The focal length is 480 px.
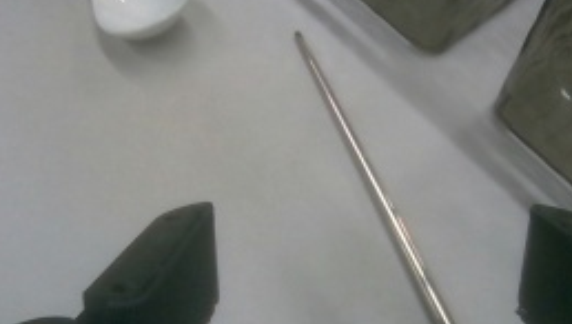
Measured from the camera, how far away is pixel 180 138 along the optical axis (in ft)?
0.709

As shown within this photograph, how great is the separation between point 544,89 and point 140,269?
166mm

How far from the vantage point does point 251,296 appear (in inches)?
7.06

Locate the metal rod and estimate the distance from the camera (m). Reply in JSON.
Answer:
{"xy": [400, 234], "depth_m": 0.188}

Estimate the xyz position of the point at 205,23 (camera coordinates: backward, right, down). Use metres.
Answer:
(-0.249, -0.039, -0.068)

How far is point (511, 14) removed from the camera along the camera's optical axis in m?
0.243

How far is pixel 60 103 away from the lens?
22.8 cm

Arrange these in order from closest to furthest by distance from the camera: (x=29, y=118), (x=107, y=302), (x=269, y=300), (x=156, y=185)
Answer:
1. (x=107, y=302)
2. (x=269, y=300)
3. (x=156, y=185)
4. (x=29, y=118)

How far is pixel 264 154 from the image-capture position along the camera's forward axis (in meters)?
0.210

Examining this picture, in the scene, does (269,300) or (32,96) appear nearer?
(269,300)

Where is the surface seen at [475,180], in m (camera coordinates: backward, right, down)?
(-0.198, 0.080, 0.008)

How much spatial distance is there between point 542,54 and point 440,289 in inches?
3.73

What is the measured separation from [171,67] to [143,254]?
0.170 m

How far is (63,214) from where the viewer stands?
0.201 meters

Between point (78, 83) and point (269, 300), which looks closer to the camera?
point (269, 300)

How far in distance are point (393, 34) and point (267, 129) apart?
3.24 inches

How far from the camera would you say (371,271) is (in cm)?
18.1

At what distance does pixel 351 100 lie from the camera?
222 mm
